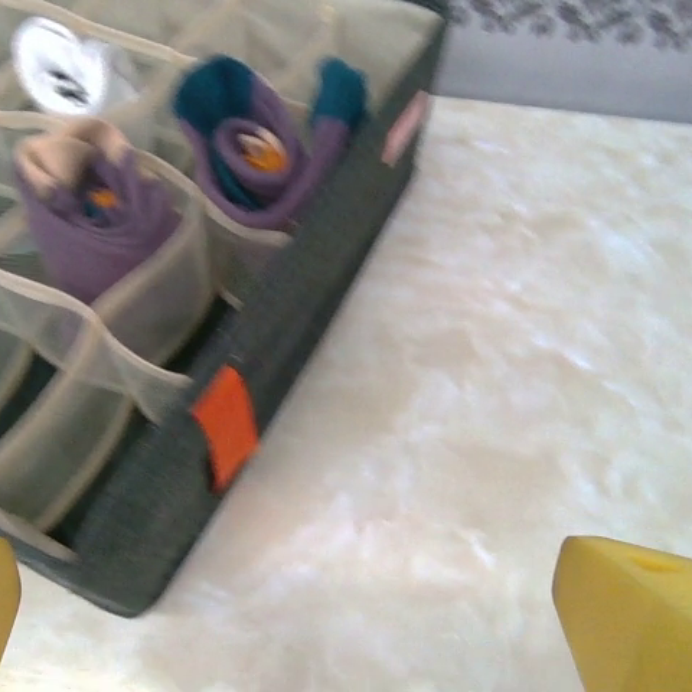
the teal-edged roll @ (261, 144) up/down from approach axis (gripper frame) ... up: 1.8 inches
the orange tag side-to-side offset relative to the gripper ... left: 0.8 inches
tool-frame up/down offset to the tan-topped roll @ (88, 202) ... up: 1.0 inches
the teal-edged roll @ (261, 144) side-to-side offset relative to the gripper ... left: 0.4 inches
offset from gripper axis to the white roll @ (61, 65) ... left: 4.6 inches, up: 3.1 inches
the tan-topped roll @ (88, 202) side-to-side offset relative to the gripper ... left: 3.2 inches
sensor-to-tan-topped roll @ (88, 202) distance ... 9.2 inches
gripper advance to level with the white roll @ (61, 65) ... 10.2 inches
